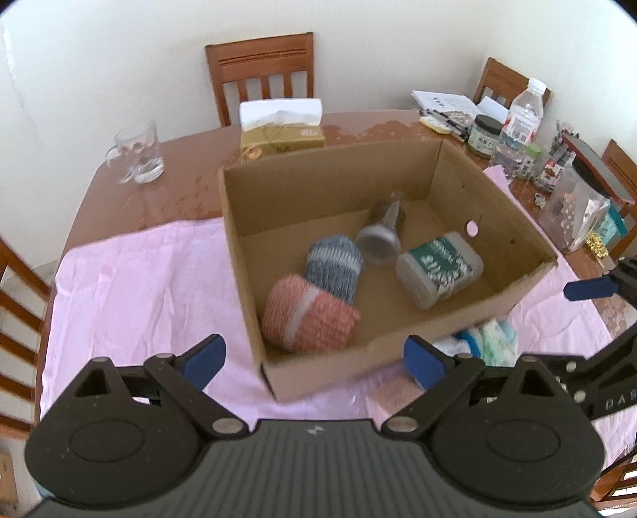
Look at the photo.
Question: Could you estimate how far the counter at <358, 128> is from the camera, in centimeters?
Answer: around 56.4 cm

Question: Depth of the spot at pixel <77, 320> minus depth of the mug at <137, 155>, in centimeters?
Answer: around -13.0 cm

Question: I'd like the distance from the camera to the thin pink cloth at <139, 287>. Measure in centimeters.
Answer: around 30.8 cm

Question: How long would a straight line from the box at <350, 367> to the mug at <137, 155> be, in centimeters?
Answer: around 45.9 cm

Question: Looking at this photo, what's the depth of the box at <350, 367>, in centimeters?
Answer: around 19.9 cm

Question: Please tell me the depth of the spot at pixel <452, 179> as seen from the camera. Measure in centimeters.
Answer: around 34.8 cm

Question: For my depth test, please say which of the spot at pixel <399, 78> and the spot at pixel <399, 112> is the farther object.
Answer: the spot at pixel <399, 78>

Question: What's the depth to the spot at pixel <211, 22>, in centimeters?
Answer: around 68.6 cm

